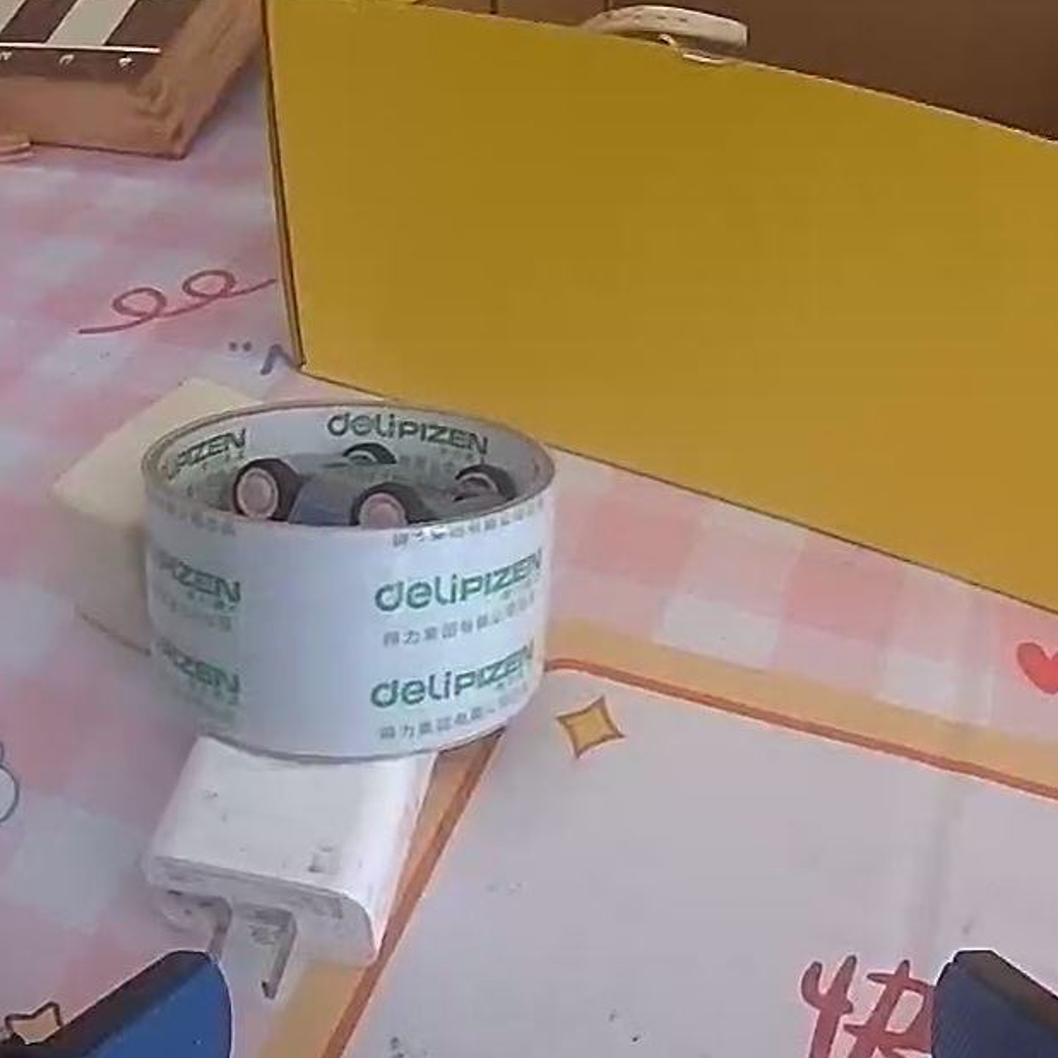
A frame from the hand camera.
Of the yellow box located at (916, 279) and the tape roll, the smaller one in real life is the tape roll.
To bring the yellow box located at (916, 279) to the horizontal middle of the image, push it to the left.
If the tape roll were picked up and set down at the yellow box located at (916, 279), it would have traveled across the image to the right.
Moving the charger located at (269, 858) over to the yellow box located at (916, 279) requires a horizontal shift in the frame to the right.
